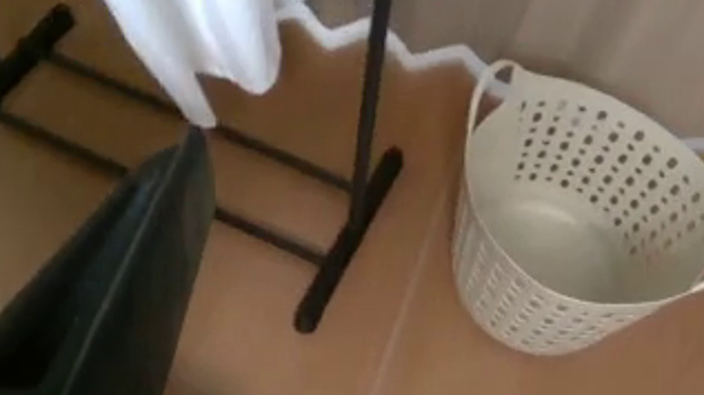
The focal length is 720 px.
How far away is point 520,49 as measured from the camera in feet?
4.824

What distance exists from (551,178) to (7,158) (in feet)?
3.338

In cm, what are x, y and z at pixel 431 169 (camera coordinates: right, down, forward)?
(16.5, -5.7, 144.5)

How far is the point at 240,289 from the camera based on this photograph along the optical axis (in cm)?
128.4

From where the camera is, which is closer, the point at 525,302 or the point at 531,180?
the point at 525,302

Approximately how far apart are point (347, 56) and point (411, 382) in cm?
73.2

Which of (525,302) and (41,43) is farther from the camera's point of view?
(41,43)

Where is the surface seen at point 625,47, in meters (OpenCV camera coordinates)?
(0.539, -0.296, 1.357)

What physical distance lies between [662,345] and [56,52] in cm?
133.2

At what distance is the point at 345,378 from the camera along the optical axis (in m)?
1.215

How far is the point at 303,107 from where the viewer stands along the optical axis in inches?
58.90

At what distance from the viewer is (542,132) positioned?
1.236m

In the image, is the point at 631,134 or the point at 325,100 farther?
the point at 325,100

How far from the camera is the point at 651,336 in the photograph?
1.293 meters

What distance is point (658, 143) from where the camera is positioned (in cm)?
113.1

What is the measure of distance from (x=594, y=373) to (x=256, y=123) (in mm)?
811

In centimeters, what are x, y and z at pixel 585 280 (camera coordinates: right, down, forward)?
(43.8, 15.6, 130.4)

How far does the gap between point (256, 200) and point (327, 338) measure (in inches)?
11.98

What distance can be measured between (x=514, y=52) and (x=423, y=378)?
2.326ft

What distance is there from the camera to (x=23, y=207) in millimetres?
1339

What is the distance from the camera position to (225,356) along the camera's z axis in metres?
1.223
